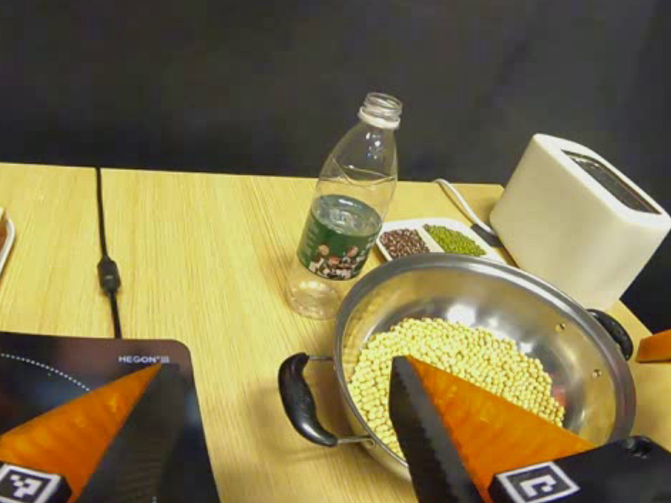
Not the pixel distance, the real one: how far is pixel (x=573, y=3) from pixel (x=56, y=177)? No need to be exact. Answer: About 758 mm
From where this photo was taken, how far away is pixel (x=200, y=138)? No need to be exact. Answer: About 596 mm
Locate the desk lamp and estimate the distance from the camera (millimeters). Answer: Not in view
